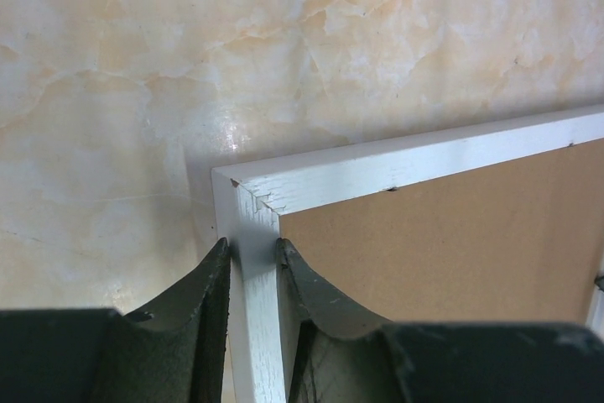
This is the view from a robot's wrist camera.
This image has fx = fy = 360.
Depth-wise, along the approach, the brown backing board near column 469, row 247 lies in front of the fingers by 3.6 centimeters.
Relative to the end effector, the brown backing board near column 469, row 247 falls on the right.
